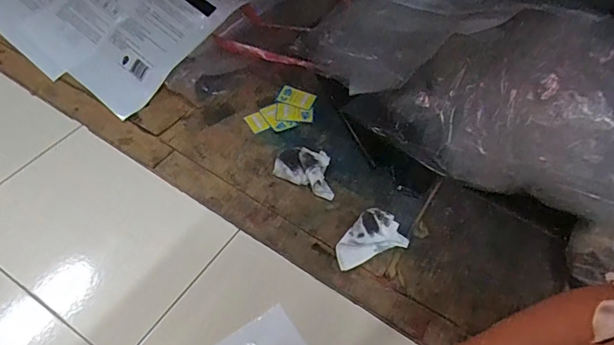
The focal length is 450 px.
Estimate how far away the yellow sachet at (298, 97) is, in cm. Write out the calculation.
Edges: (279, 92), (313, 104)
Real size ≈ 5.8 cm
Size in the image = √((313 − 279)² + (104 − 92)²) = 36 px
Distance from the camera = focal length × real size / size in the image = 450 × 5.8 / 36 = 72.5 cm
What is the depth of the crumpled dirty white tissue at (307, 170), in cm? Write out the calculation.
Edges: (273, 165), (334, 194)
Real size ≈ 9.7 cm
Size in the image = √((334 − 273)² + (194 − 165)²) = 68 px
Distance from the camera = focal length × real size / size in the image = 450 × 9.7 / 68 = 64.2 cm
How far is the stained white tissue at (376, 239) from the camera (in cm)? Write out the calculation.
Edges: (335, 249), (399, 224)
Real size ≈ 9.0 cm
Size in the image = √((399 − 335)² + (249 − 224)²) = 69 px
Distance from the camera = focal length × real size / size in the image = 450 × 9.0 / 69 = 58.7 cm
